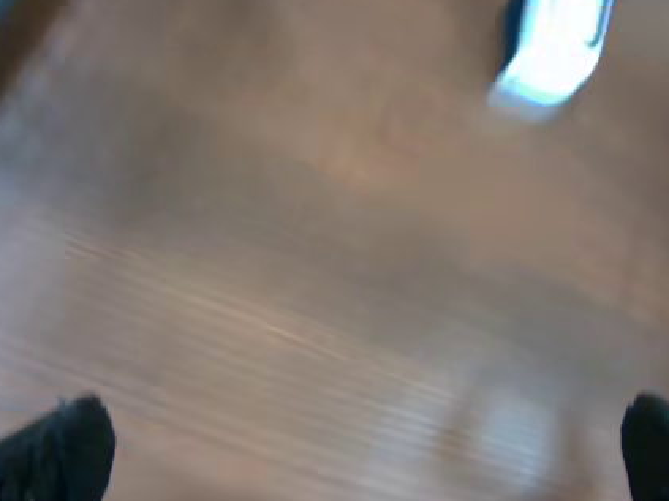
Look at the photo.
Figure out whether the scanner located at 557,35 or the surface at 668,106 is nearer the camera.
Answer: The closer one is the scanner located at 557,35.
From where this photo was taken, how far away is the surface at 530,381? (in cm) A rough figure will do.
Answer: About 47cm.
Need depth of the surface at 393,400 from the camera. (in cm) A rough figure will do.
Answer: About 42cm from the camera.
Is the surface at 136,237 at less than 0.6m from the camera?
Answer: Yes.
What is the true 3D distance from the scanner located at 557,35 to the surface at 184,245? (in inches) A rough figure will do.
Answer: Close to 16in.
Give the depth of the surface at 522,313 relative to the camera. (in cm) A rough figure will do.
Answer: It's 49cm away.
